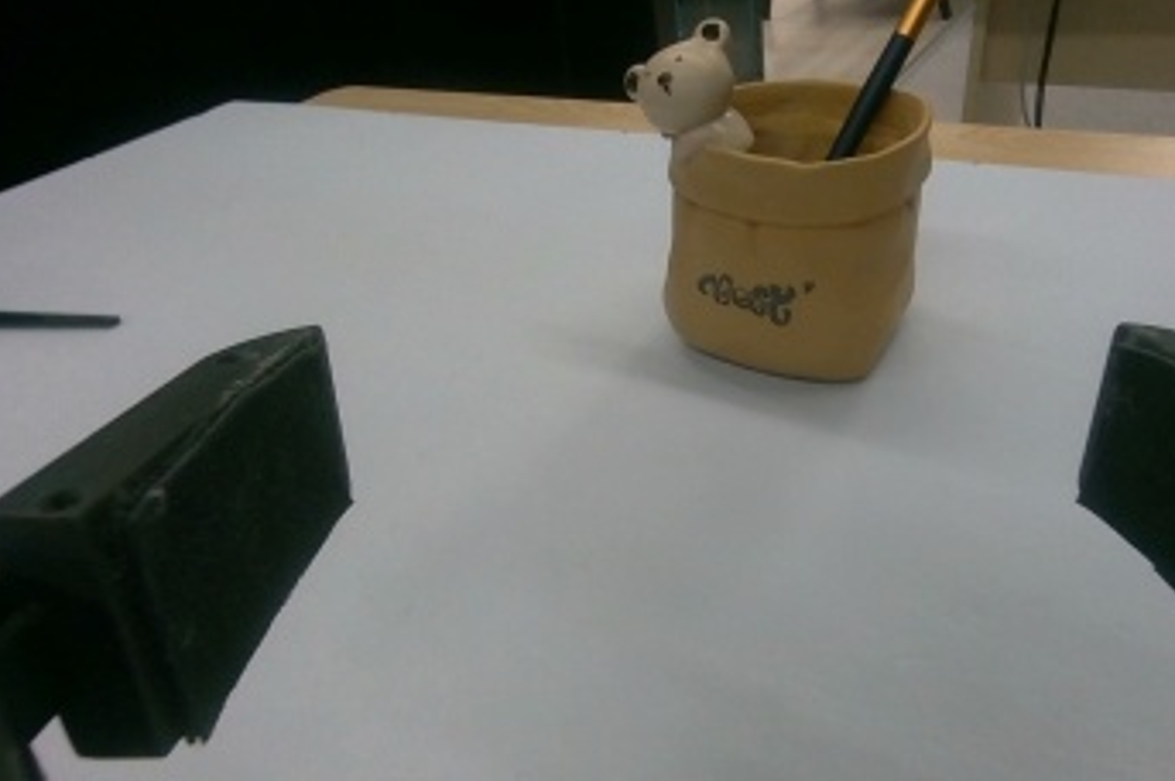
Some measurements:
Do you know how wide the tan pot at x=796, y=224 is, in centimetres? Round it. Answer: 7
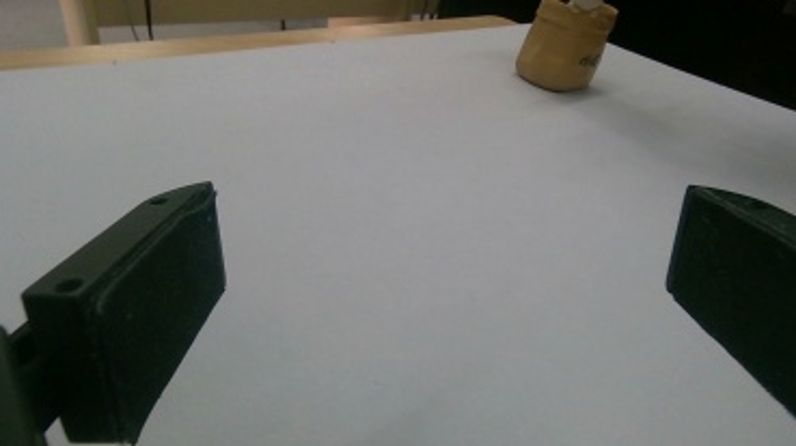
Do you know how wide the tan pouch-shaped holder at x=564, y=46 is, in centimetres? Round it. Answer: 7
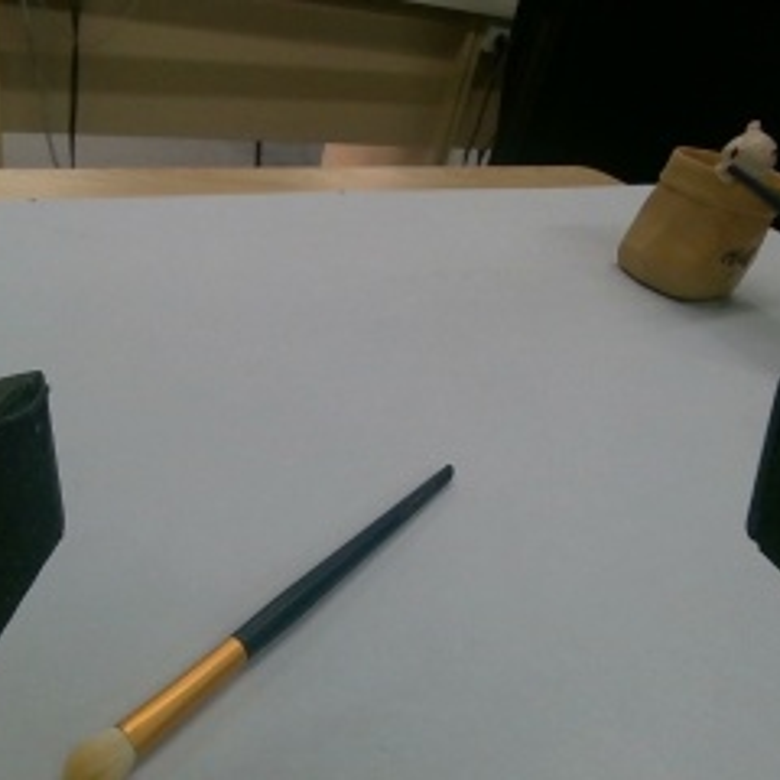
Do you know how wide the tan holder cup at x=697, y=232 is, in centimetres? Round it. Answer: 7
